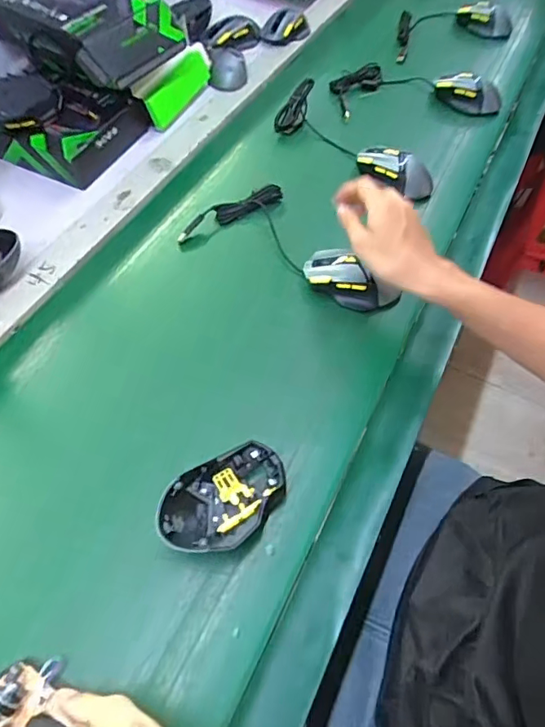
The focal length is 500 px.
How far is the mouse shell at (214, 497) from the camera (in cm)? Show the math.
Endpoints: (159, 535), (285, 474)
True span ≈ 12.7 cm
Apparent span = √((285 - 159)² + (535 - 474)²) = 140 px
Distance from the camera = focal length · true span / apparent span = 500 · 12.7 / 140 = 45.4 cm
